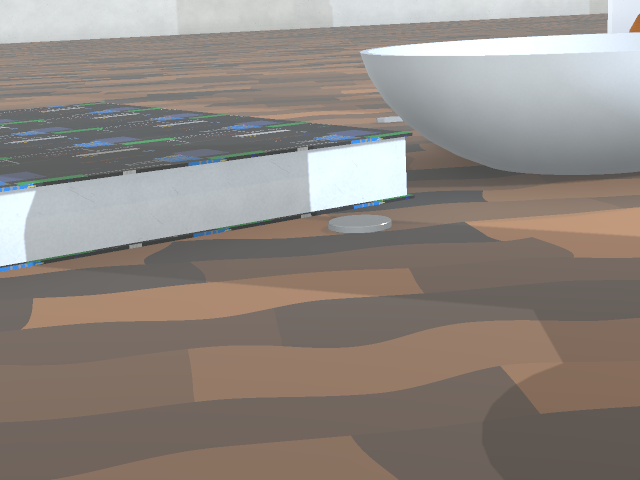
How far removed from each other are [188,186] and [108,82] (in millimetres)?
797

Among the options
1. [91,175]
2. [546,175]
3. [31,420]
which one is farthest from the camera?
[546,175]

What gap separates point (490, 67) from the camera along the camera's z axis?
35.3 cm

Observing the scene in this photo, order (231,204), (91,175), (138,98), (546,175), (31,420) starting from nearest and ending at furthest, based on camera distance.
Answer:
(31,420) → (91,175) → (231,204) → (546,175) → (138,98)

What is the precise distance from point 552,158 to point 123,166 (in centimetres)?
15.0

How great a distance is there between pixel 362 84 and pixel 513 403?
0.731 meters

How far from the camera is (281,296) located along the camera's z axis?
0.247 meters

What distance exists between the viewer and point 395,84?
1.276 ft

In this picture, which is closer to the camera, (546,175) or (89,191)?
(89,191)

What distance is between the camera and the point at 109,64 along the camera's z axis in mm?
1489

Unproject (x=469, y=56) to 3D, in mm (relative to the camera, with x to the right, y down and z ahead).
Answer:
(48, -59, 355)

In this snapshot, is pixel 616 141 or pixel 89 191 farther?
pixel 616 141

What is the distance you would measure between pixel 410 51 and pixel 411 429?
12.75 inches

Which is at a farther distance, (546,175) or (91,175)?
(546,175)

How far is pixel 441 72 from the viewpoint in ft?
1.198

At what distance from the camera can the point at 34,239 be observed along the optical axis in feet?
0.954

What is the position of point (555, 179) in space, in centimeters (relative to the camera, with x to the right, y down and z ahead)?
(8.2, -2.1, 38.6)

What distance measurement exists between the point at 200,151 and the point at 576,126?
0.121 metres

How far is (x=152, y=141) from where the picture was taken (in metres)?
0.368

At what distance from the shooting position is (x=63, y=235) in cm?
29.5

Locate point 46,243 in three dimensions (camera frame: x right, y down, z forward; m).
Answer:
(-0.072, 0.001, 0.293)

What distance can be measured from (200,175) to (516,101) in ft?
0.354

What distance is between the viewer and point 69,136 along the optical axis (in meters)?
0.396
